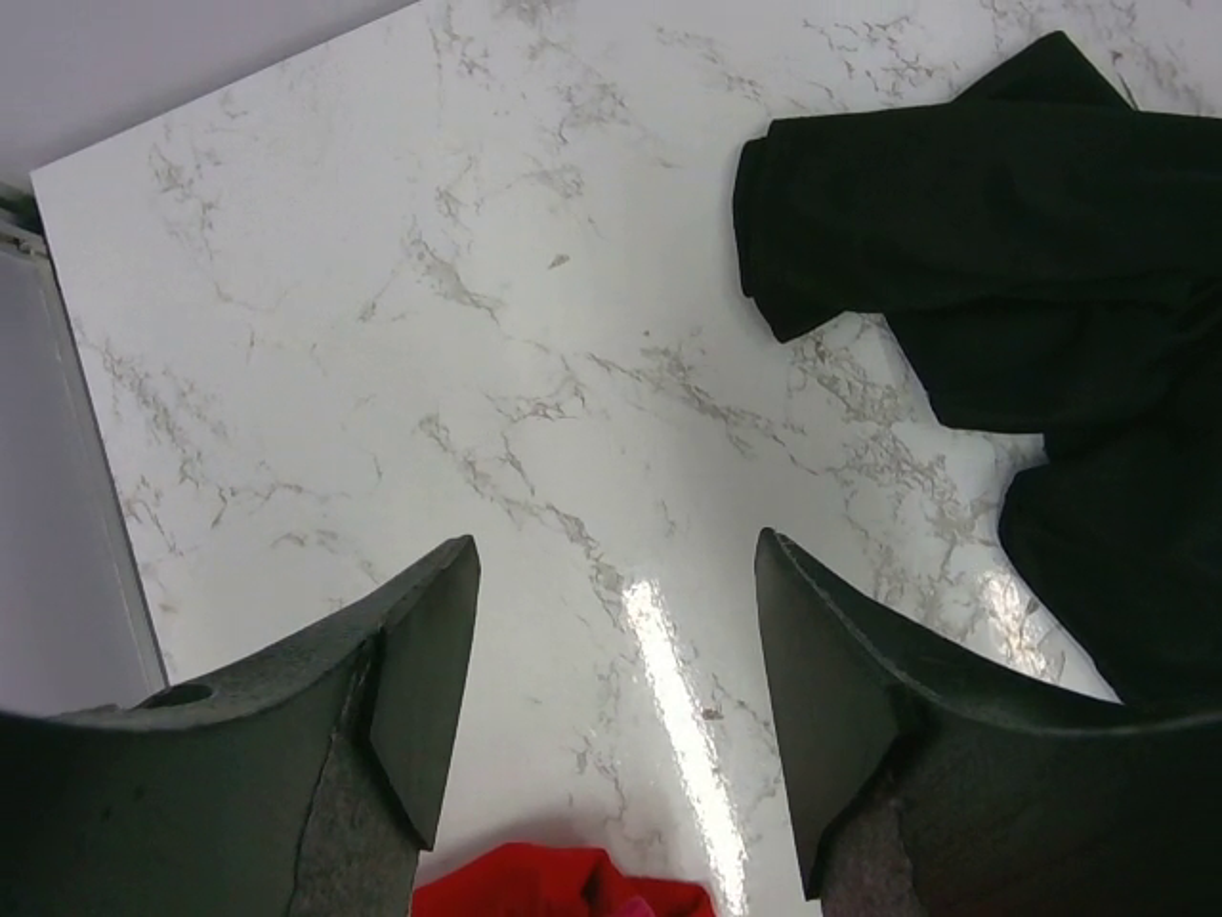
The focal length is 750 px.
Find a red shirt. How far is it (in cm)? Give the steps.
Pixel: (556, 889)
Opposite edges: (434, 879), (674, 879)
Size in pixels = 674 - 434 = 240 px
Actual size ≈ 12.1 cm
Depth = focal length · actual size / size in pixels = 750 · 12.1 / 240 = 37.8 cm
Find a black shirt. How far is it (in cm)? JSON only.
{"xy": [993, 251], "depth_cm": 34.8}
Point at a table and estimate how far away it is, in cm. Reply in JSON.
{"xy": [611, 575], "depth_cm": 39.2}
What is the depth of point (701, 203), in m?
0.393
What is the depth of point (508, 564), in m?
0.399
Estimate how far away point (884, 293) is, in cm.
35.8
